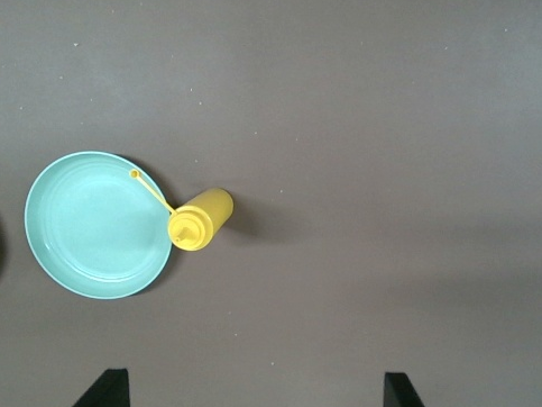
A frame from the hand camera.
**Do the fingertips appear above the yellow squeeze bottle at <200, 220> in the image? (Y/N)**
N

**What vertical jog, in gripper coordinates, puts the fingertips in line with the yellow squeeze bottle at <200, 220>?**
1.2in up

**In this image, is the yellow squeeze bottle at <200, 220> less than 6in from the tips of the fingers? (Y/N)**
N

